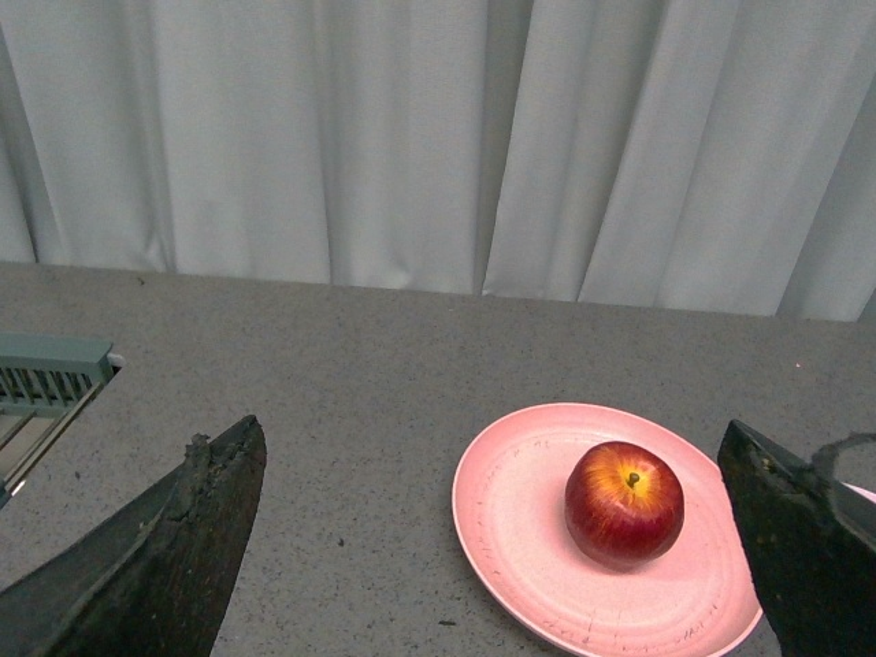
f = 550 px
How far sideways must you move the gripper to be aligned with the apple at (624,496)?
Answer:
right 0.11 m
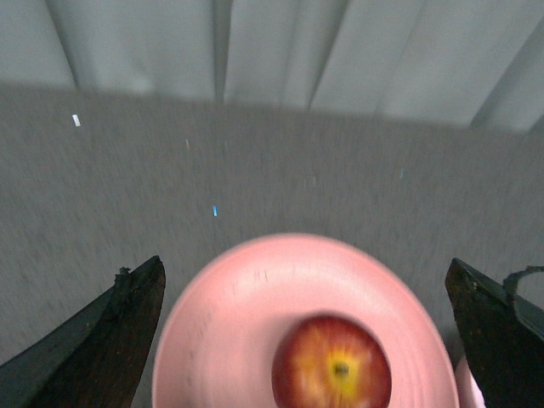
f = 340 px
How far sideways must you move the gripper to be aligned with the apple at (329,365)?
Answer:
right 0.03 m
